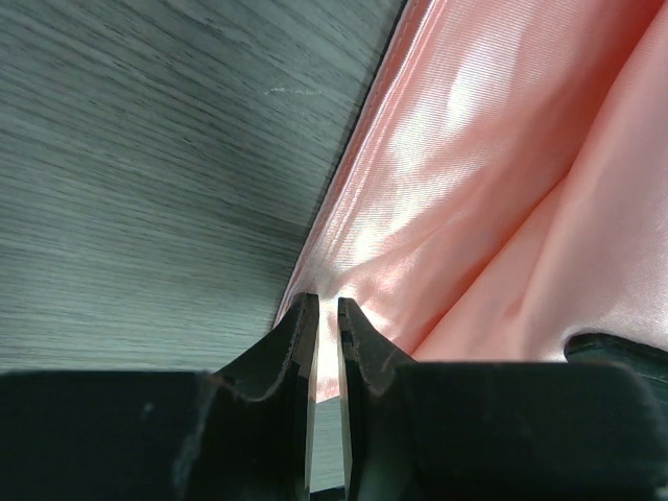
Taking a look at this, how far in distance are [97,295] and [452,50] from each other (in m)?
0.12

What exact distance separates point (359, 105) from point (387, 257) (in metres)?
0.06

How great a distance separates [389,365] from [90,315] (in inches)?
3.52

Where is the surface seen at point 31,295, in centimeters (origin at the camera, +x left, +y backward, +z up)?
(7.9, -10.6, -1.1)

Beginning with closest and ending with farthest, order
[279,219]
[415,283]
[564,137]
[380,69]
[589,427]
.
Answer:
[589,427] → [380,69] → [279,219] → [564,137] → [415,283]

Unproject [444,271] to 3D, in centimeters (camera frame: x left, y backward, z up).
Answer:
(-4.7, -17.6, -0.8)

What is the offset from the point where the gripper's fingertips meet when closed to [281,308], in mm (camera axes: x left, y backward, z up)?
(16, 0, -2)

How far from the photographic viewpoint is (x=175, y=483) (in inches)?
1.13

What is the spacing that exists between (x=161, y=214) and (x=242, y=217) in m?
0.02

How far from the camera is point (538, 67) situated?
121mm

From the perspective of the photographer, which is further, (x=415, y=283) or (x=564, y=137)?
(x=415, y=283)

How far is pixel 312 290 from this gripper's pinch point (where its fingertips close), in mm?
7

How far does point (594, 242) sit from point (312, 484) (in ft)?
0.92

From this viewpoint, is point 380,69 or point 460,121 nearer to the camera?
point 380,69

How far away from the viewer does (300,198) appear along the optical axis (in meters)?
0.12

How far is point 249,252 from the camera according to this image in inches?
4.99

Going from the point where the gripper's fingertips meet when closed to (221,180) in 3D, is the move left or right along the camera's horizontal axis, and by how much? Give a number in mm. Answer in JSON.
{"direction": "left", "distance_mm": 26}

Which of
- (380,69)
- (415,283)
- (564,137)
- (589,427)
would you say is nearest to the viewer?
(589,427)

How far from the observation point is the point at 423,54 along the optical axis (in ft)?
0.34

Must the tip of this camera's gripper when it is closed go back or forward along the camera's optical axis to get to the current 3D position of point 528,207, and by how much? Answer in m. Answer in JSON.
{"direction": "forward", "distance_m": 0.020}

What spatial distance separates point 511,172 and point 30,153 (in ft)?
0.48

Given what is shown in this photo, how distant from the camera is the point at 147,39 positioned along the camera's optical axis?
0.08m

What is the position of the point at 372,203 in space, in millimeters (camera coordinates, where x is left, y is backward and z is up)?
(-12, -130, 16)

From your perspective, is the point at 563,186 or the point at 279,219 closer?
the point at 279,219

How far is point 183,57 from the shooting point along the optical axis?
0.273 feet

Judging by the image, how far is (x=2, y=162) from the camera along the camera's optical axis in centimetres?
8.3

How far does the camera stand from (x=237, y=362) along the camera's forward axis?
85 millimetres
